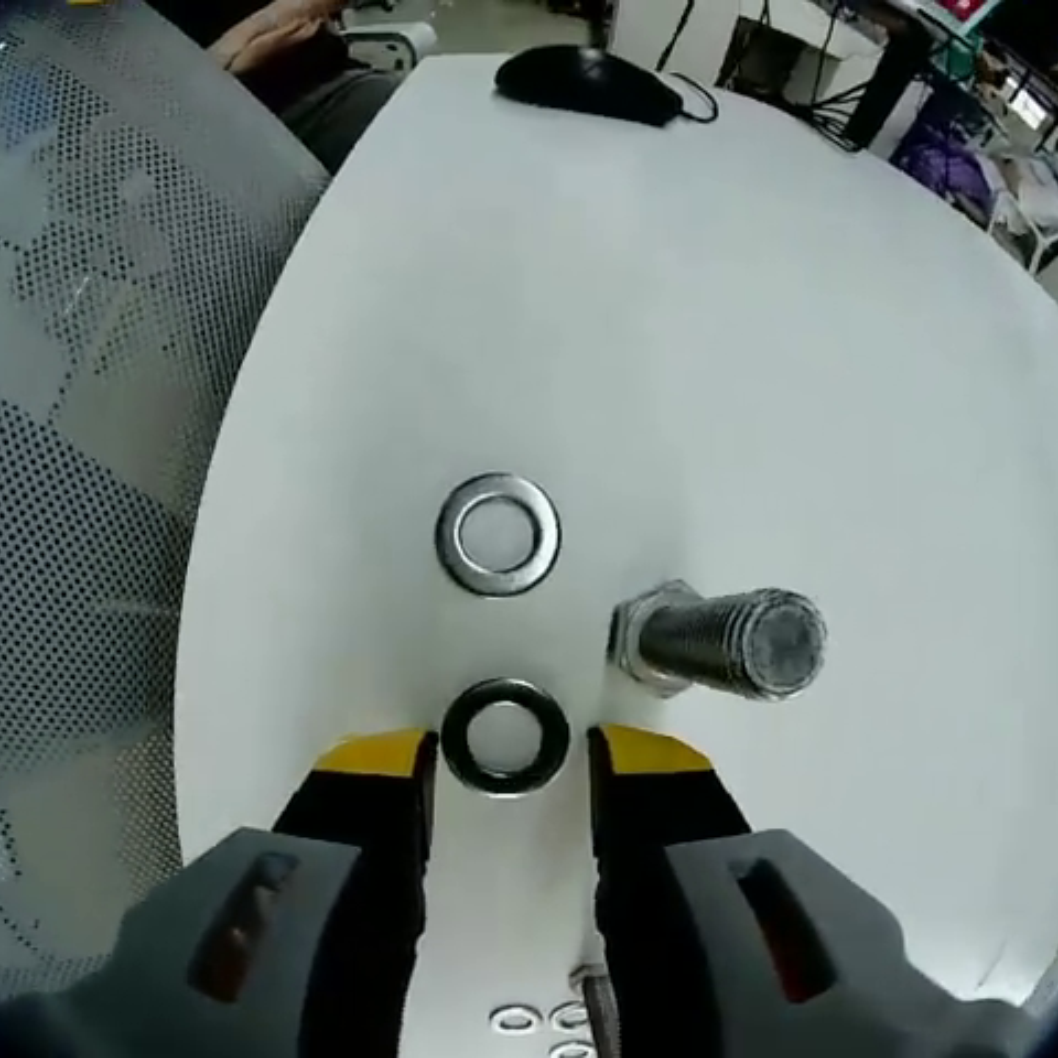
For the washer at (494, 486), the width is 3.6 cm.
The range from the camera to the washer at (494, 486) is 14.0 cm.
